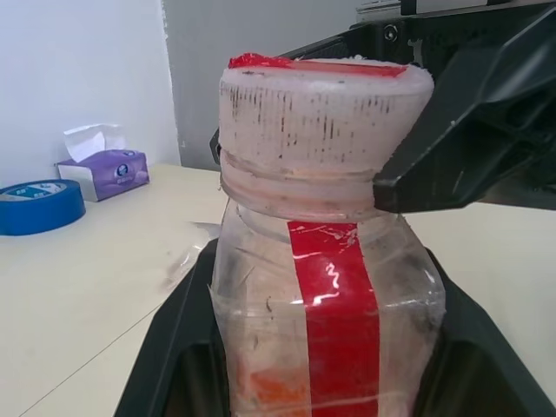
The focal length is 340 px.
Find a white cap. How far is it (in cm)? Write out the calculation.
Pixel: (307, 136)
Endpoints: (220, 140), (401, 140)
Apparent size = 401 - 220 = 181 px
True size ~ 3.2 cm
Distance from the camera = focal length * true size / apparent size = 340 * 3.2 / 181 = 6.0 cm
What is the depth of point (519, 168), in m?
0.066
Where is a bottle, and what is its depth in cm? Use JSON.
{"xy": [327, 291], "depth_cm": 5.7}
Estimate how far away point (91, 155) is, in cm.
59.6
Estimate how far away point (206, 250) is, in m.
0.077
